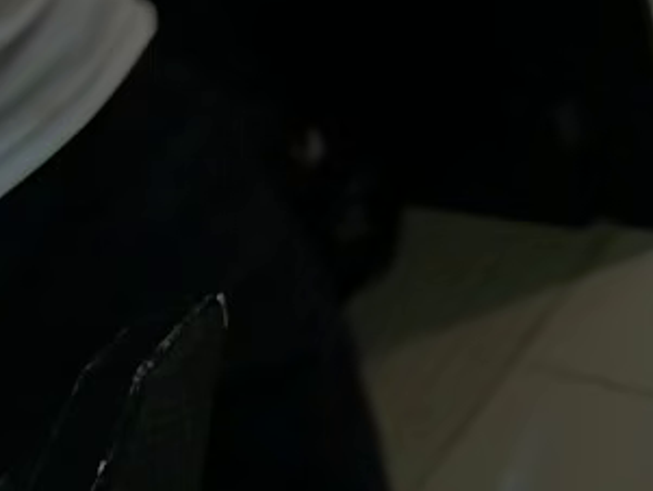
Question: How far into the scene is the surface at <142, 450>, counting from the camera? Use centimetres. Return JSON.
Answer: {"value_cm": 8.5}

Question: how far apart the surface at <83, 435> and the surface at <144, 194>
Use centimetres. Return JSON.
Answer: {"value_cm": 30.5}

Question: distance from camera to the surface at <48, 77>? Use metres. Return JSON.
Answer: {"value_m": 0.361}

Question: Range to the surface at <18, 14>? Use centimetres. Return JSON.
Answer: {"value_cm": 34.6}

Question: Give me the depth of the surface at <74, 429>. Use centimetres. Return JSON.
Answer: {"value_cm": 8.5}

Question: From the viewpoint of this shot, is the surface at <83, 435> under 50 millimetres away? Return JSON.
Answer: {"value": false}

